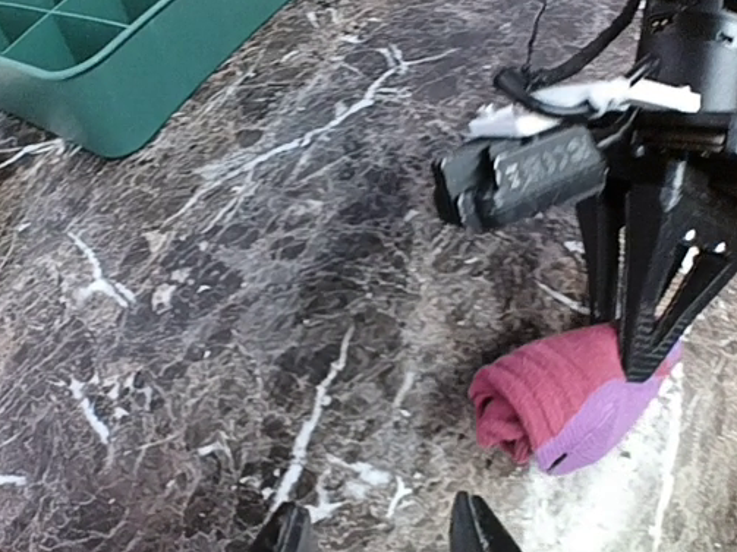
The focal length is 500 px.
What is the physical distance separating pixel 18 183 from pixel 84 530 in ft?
0.755

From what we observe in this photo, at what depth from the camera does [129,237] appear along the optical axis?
26.2 cm

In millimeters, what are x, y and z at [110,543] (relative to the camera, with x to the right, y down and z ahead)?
(-118, 124, 188)

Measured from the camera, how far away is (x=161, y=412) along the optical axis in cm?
21.8

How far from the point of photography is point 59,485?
0.199 m

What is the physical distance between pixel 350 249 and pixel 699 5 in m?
0.195

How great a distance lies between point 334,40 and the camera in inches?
13.26

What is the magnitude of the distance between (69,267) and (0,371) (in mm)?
73

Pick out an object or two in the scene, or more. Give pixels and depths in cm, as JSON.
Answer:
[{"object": "magenta sock", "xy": [558, 407], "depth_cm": 16.1}]

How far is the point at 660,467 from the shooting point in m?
0.201

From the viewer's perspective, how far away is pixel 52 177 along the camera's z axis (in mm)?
284

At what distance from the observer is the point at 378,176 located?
278 mm

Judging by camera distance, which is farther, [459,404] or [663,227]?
[459,404]

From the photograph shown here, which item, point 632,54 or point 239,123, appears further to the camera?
point 632,54

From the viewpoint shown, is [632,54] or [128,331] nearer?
[128,331]

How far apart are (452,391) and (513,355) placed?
53mm

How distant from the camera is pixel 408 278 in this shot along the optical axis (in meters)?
0.249

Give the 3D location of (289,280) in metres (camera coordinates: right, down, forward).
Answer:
(-0.039, 0.002, 0.249)
